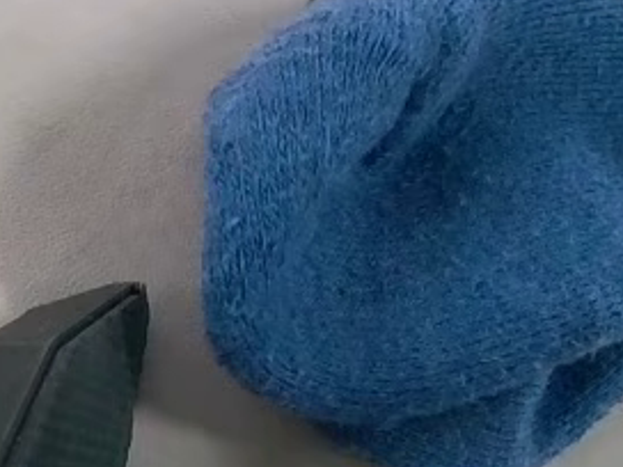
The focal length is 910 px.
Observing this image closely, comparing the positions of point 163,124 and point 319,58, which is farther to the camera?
point 163,124

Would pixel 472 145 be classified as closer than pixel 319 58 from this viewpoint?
No

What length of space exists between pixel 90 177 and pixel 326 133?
0.103 ft

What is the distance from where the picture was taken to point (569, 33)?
0.121 metres

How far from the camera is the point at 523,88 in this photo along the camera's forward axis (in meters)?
0.119

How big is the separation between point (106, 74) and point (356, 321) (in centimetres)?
4.6

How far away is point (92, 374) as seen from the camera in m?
0.083

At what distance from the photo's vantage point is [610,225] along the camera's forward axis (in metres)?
0.112

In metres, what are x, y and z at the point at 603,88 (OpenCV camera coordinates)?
(0.041, -0.021, 0.126)

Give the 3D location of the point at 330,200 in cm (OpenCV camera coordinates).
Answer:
(0.2, -0.4, 9.7)

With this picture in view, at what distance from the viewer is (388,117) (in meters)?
0.099

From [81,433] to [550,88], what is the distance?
7.7cm

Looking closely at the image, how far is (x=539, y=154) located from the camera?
11.8cm

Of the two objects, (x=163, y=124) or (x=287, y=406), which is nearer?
(x=287, y=406)

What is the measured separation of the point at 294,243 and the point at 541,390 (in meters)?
0.040

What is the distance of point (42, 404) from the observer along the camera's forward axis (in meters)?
0.072

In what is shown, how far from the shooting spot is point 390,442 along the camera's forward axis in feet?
0.330

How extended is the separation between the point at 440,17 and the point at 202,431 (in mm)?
54

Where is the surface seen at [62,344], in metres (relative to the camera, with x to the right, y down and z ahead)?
(-0.022, 0.010, 0.080)

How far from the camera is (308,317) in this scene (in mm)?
92

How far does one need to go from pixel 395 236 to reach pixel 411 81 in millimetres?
18
